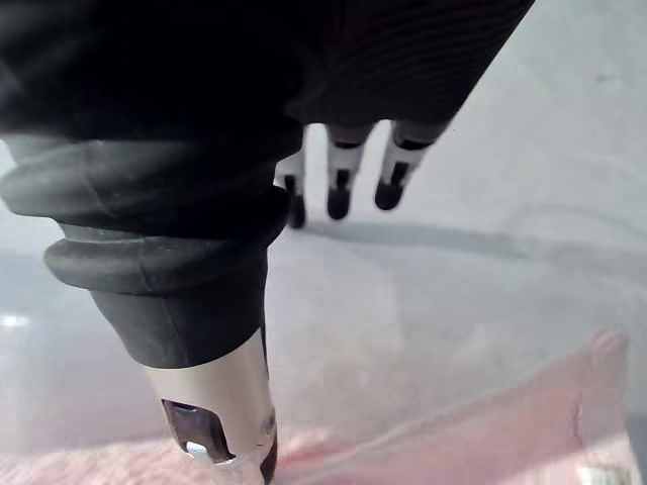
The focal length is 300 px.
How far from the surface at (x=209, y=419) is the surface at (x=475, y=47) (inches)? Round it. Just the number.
4
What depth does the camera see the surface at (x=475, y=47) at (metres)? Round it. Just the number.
0.06
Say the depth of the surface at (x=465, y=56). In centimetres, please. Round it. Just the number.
7
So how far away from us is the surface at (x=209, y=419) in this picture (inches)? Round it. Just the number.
3
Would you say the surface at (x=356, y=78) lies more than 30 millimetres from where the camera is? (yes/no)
yes
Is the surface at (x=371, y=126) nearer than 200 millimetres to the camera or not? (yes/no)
yes
